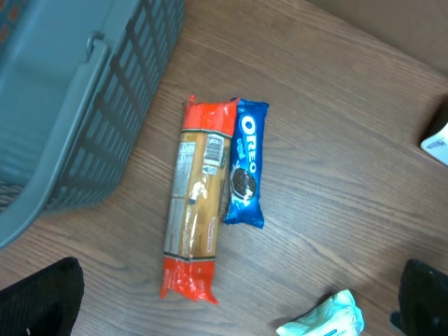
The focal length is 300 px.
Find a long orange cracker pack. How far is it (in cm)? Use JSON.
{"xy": [210, 118], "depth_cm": 44.2}
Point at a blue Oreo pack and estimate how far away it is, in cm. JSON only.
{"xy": [247, 140], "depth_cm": 45.1}
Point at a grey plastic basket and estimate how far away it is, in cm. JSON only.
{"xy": [52, 64], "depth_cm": 47.2}
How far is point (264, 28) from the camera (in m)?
0.53
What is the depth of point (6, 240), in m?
0.18
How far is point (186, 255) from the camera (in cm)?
40.3
